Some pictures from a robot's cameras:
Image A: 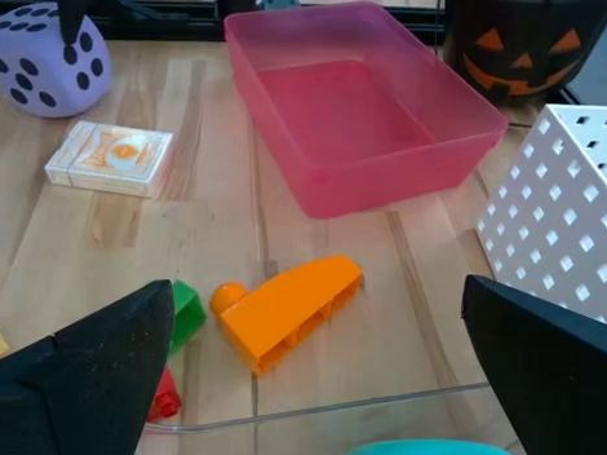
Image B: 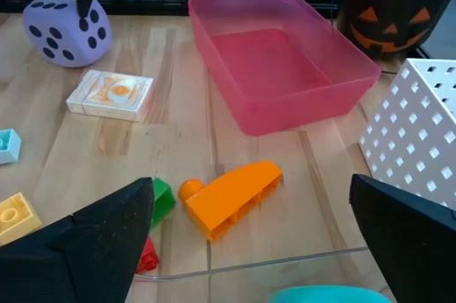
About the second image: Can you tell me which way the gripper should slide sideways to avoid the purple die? right
